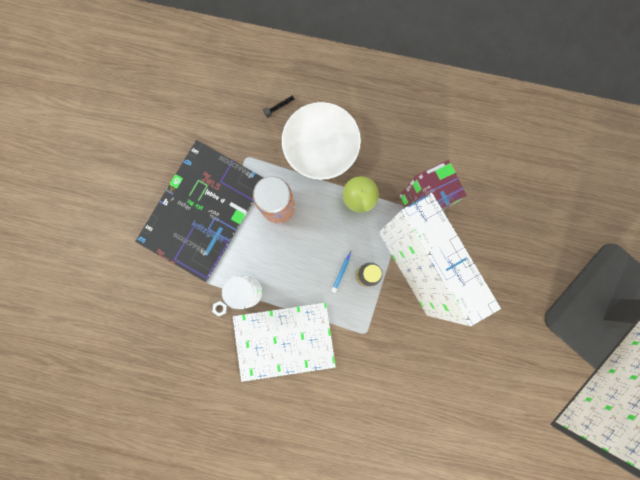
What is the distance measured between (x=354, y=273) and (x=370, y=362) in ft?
0.59

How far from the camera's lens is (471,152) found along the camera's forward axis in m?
1.10

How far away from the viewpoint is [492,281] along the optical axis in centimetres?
107.9

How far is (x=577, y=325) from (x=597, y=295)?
0.238 ft

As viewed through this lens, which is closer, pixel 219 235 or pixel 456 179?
pixel 456 179

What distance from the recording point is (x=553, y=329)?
1.06 metres

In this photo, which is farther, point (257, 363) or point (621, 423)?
point (257, 363)

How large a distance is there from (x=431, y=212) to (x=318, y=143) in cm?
39.9

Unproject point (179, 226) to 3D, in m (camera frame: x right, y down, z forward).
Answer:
(-0.282, -0.027, 1.079)

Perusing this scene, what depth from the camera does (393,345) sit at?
1.07 metres

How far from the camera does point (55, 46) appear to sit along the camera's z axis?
1126 mm

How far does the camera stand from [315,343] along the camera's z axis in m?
1.05

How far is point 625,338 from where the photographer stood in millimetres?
921

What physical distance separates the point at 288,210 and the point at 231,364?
33.2 cm

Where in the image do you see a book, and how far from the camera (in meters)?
(283, 342), 1.055 meters

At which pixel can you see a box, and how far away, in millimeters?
(436, 184), 906 millimeters

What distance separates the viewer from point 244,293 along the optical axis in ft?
3.14

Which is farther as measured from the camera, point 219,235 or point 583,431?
point 219,235

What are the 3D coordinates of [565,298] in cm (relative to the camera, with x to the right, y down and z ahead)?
(48.7, 11.6, 106.6)
